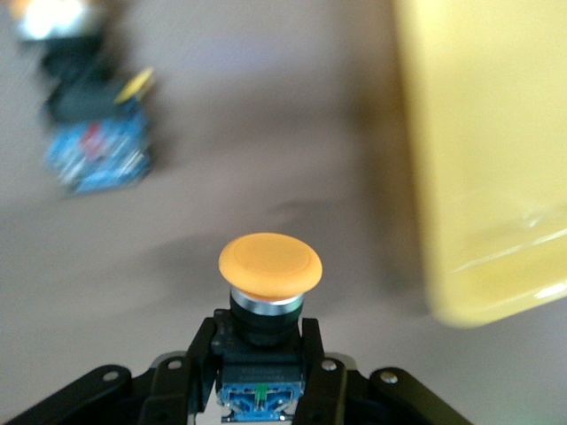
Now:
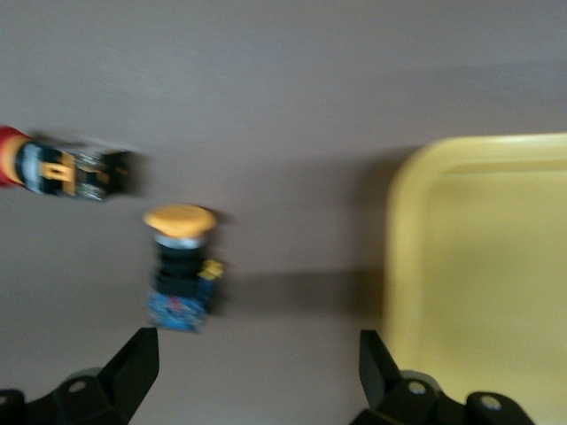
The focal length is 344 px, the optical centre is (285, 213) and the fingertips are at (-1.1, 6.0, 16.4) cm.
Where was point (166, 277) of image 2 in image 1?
[63, 96]
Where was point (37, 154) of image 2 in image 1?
out of view
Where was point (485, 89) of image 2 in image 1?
out of view
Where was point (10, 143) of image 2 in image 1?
out of view
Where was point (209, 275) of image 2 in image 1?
[135, 93]
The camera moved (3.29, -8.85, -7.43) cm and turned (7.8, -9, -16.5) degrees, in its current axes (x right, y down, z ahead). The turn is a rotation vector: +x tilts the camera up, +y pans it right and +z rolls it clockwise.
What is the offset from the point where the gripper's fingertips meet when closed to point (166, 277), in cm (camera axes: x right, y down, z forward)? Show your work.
Match in image 1: (63, 96)
Lens distortion: small
With the camera's turn undone = (63, 96) rotated by (-7.8, 9, 16.5) degrees = (170, 109)
Shift in y = 109 - 277 = -168 px
Pixels from centre = 109 - 213 = -104 px
Depth = (focal length * move down - pixels from centre * move ahead) / shift = (344 * (-8.85) - (-104) * (-7.43)) / (-168) = (-3044.4 - 772.72) / (-168) = -3817.12 / (-168) = 22.7 cm
Right of the camera = (x - centre x) * depth / focal length = (166 - 285) * 22.7 / 344 = -7.9 cm
Down from the camera = (y - centre y) * depth / focal length = (277 - 213) * 22.7 / 344 = 4.2 cm
From the fingertips = (right, down, depth) - fingertips = (-7.9, 4.2, 22.7) - (-1.1, 6.0, 16.4) = (-6.8, -1.8, 6.3) cm
If I closed now, would that point be between the fingertips? no
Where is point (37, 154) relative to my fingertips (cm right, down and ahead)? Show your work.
Match in image 1: out of view, so can't triangulate
Depth: about 18.8 cm
Right of the camera: about -13.7 cm
Down from the camera: about -3.3 cm
From the fingertips = (right, down, depth) - fingertips = (-13.7, -3.3, 18.8) - (-1.1, 6.0, 16.4) = (-12.6, -9.3, 2.4) cm
If I closed now, would that point be between the fingertips? no
